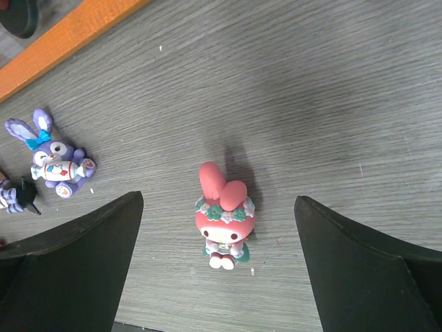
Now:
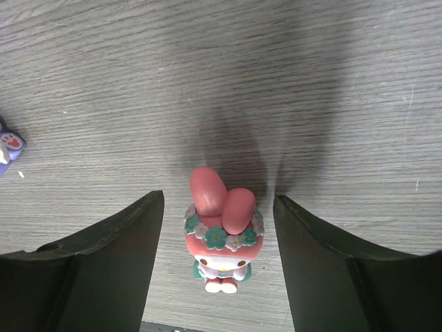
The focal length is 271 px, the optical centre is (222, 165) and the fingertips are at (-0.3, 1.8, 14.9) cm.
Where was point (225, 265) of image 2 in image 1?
[221, 236]
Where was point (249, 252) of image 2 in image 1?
[239, 226]
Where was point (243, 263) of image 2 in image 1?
[235, 236]
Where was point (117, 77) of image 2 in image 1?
[152, 113]
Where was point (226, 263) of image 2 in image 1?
[222, 234]
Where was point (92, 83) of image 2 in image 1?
[138, 118]
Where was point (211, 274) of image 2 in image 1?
[213, 248]
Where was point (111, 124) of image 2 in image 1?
[149, 145]
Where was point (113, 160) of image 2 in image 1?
[150, 173]
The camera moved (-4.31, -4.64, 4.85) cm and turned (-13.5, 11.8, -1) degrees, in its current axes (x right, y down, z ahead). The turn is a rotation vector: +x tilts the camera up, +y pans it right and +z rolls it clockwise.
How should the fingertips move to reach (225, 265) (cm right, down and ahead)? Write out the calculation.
In image 1: (221, 236)
Lens distortion: small
With the camera's turn undone = (221, 236) rotated by (13.5, -11.8, 1) degrees = (164, 171)
Disparity in y = 171 − 265 = -94 px
Pixels from centre = 171 − 165 = 6 px
Depth = (focal length × move down − pixels from centre × move ahead) / disparity = (271 × (-4.64) − 6 × 4.85) / (-94) = (-1257.44 − 29.1) / (-94) = -1286.54 / (-94) = 13.7 cm
Right of the camera = (x − centre x) × depth / focal length = (225 − 222) × 13.7 / 271 = 0.2 cm
Down from the camera = (y − centre y) × depth / focal length = (265 − 165) × 13.7 / 271 = 5.1 cm
Offset = (right, down, depth) − fingertips = (0.2, 5.1, 13.7) − (-0.3, 1.8, 14.9) = (0.5, 3.3, -1.2) cm
Between the fingers? maybe
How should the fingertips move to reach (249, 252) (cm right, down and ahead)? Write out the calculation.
In image 1: (239, 226)
Lens distortion: small
With the camera's turn undone = (239, 226) rotated by (13.5, -11.8, 1) degrees = (182, 161)
Disparity in y = 161 − 252 = -91 px
Pixels from centre = 161 − 165 = -4 px
Depth = (focal length × move down − pixels from centre × move ahead) / disparity = (271 × (-4.64) − (-4) × 4.85) / (-91) = (-1257.44 − (-19.4)) / (-91) = -1238.04 / (-91) = 13.6 cm
Right of the camera = (x − centre x) × depth / focal length = (249 − 222) × 13.6 / 271 = 1.4 cm
Down from the camera = (y − centre y) × depth / focal length = (252 − 165) × 13.6 / 271 = 4.4 cm
Offset = (right, down, depth) − fingertips = (1.4, 4.4, 13.6) − (-0.3, 1.8, 14.9) = (1.7, 2.6, -1.3) cm
Between the fingers? maybe
